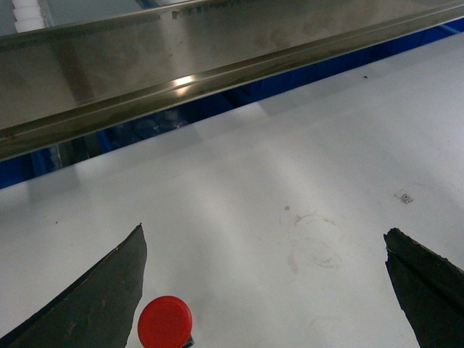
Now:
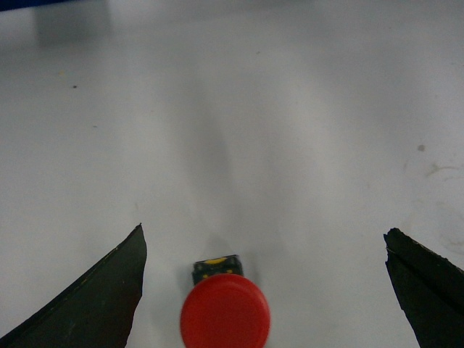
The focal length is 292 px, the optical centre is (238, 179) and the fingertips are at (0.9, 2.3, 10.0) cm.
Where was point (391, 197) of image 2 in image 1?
[276, 243]
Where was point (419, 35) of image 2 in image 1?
[269, 146]
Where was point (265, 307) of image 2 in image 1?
[189, 316]
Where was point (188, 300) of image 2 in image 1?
[144, 310]
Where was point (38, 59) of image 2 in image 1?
[33, 208]
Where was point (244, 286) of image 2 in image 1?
[177, 301]
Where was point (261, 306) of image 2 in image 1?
[186, 314]
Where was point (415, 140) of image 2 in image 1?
[282, 204]
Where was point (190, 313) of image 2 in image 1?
[145, 318]
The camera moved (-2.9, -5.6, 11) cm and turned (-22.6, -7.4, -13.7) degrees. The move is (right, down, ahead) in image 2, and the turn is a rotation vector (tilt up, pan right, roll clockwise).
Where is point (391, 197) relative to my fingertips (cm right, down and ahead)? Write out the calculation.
In image 1: (276, 243)
Lens distortion: small
Without the rotation = (276, 243) rotated by (22.6, 7.4, 13.7) degrees = (312, 139)
Disparity in x = 312 - 391 = -79 px
Pixels from centre = 312 - 238 = 74 px
Depth = (focal length · move right - pixels from centre · move ahead) / disparity = (292 · (-2.9) - 74 · 11) / (-79) = (-846.8 - 814) / (-79) = -1660.8 / (-79) = 21.0 cm
Right of the camera = (x - centre x) · depth / focal length = (391 - 238) · 21.0 / 292 = 11.0 cm
Down from the camera = (y - centre y) · depth / focal length = (197 - 179) · 21.0 / 292 = 1.3 cm
From the fingertips = (right, down, depth) - fingertips = (11.0, 1.3, 21.0) - (0.9, 2.3, 10.0) = (10.1, -1.0, 11.0) cm
Between the fingers? no
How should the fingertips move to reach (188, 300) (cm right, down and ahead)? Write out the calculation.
In image 1: (144, 310)
Lens distortion: small
Without the rotation = (144, 310) rotated by (22.6, 7.4, 13.7) degrees = (177, 167)
Disparity in y = 167 - 300 = -133 px
Pixels from centre = 167 - 179 = -12 px
Depth = (focal length · move down - pixels from centre · move ahead) / disparity = (292 · (-5.6) - (-12) · 11) / (-133) = (-1635.2 - (-132)) / (-133) = -1503.2 / (-133) = 11.3 cm
Right of the camera = (x - centre x) · depth / focal length = (188 - 238) · 11.3 / 292 = -1.9 cm
Down from the camera = (y - centre y) · depth / focal length = (300 - 179) · 11.3 / 292 = 4.7 cm
From the fingertips = (right, down, depth) - fingertips = (-1.9, 4.7, 11.3) - (0.9, 2.3, 10.0) = (-2.8, 2.4, 1.3) cm
Between the fingers? no
